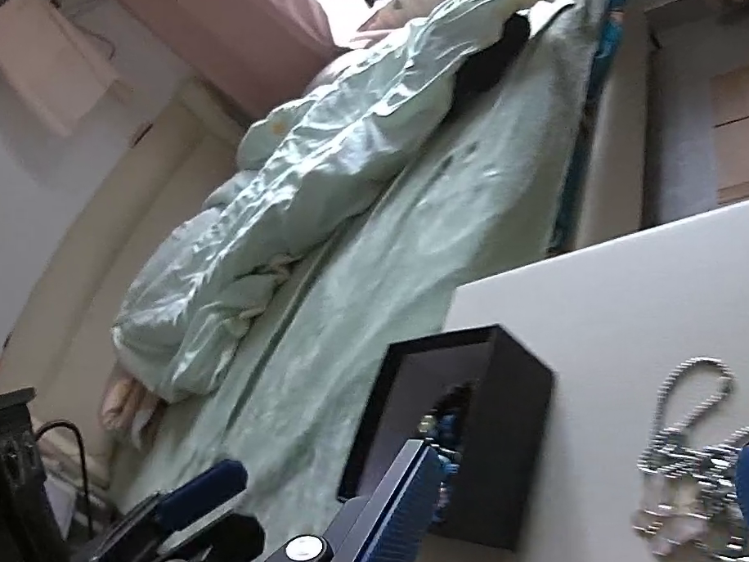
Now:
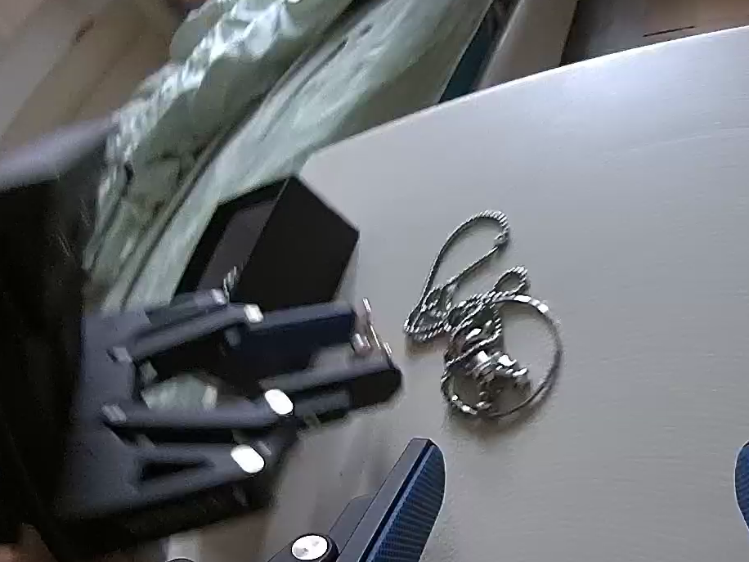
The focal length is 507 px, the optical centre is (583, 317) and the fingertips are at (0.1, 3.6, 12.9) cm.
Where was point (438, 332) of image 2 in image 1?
[682, 474]
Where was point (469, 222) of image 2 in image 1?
[687, 366]
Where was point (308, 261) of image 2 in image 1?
[516, 408]
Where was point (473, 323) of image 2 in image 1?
[722, 474]
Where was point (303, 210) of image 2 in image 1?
[510, 358]
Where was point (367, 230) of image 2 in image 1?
[564, 371]
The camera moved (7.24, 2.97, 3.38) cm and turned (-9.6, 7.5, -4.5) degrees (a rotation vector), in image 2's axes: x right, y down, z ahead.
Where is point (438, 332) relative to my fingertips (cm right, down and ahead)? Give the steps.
Match in image 1: (682, 474)
Lens distortion: small
Corrected for the turn = (682, 474) rotated by (9.6, -7.5, 4.5) degrees = (603, 387)
Disparity in x = 603 - 438 = 165 px
Pixels from centre = 603 - 583 = 20 px
Depth = (focal length × move right - pixels from centre × move ahead) / disparity = (507 × 7.24 - 20 × 3.38) / 165 = (3670.68 - 67.6) / 165 = 3603.08 / 165 = 21.8 cm
Right of the camera ≈ -6.5 cm
Down from the camera ≈ 0.7 cm
Offset = (right, down, depth) - fingertips = (-6.5, 0.7, 21.8) - (0.1, 3.6, 12.9) = (-6.6, -2.9, 8.9) cm
Between the fingers? no
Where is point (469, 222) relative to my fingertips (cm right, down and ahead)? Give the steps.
Match in image 1: (687, 366)
Lens distortion: small
Corrected for the turn = (687, 366) rotated by (9.6, -7.5, 4.5) degrees = (618, 286)
Disparity in x = 618 - 469 = 149 px
Pixels from centre = 618 - 583 = 35 px
Depth = (focal length × move right - pixels from centre × move ahead) / disparity = (507 × 7.24 - 35 × 3.38) / 149 = (3670.68 - 118.3) / 149 = 3552.38 / 149 = 23.8 cm
Right of the camera ≈ -5.5 cm
Down from the camera ≈ -4.6 cm
Offset = (right, down, depth) - fingertips = (-5.5, -4.6, 23.8) - (0.1, 3.6, 12.9) = (-5.6, -8.2, 10.9) cm
Between the fingers? no
